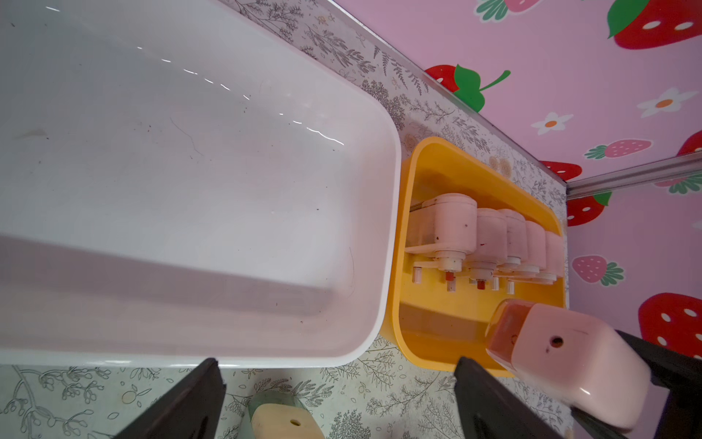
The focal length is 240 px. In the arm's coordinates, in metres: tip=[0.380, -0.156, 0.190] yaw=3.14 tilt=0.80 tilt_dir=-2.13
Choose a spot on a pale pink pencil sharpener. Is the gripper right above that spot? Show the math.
Pale pink pencil sharpener: pixel (557, 346)
Spot straight below the gripper: (259, 311)
Error right in the picture ≈ 0.188 m
Error up in the picture ≈ -0.018 m
Picture right, in the arm's axes = (cos(yaw), sin(yaw)) = (cos(3.14), sin(3.14)) = (-1.000, 0.002)
Picture up, in the arm's axes = (-sin(yaw), cos(yaw)) = (-0.002, -1.000)
Move = error right × picture right + error up × picture up = 0.188 × (-1.000, 0.002) + (-0.018) × (-0.002, -1.000) = (-0.188, 0.018) m
Target = tip + move = (0.380, -0.156) + (-0.188, 0.018) = (0.192, -0.138) m
Distance to move = √((-0.188)² + 0.018²) = 0.189 m
Lined up (within 0.02 m)? 0.189 ≥ 0.02, so no
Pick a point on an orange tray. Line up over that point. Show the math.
Orange tray: pixel (435, 322)
Spot straight below the gripper: (259, 311)
Error right in the picture ≈ 0.242 m
Error up in the picture ≈ -0.030 m
Picture right, in the arm's axes = (cos(yaw), sin(yaw)) = (cos(3.14), sin(3.14)) = (-1.000, 0.002)
Picture up, in the arm's axes = (-sin(yaw), cos(yaw)) = (-0.002, -1.000)
Move = error right × picture right + error up × picture up = 0.242 × (-1.000, 0.002) + (-0.030) × (-0.002, -1.000) = (-0.242, 0.030) m
Target = tip + move = (0.380, -0.156) + (-0.242, 0.030) = (0.138, -0.126) m
Distance to move = √((-0.242)² + 0.030²) = 0.244 m
Lined up to begin with (within 0.02 m)? 0.244 ≥ 0.02, so no
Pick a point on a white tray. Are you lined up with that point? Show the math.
White tray: pixel (198, 203)
Spot straight below the gripper: (259, 311)
Error right in the picture ≈ -0.061 m
Error up in the picture ≈ 0.097 m
Picture right, in the arm's axes = (cos(yaw), sin(yaw)) = (cos(3.14), sin(3.14)) = (-1.000, 0.002)
Picture up, in the arm's axes = (-sin(yaw), cos(yaw)) = (-0.002, -1.000)
Move = error right × picture right + error up × picture up = -0.061 × (-1.000, 0.002) + 0.097 × (-0.002, -1.000) = (0.061, -0.097) m
Target = tip + move = (0.380, -0.156) + (0.061, -0.097) = (0.441, -0.253) m
Distance to move = √(0.061² + (-0.097)²) = 0.115 m
Lined up (within 0.02 m)? 0.115 ≥ 0.02, so no
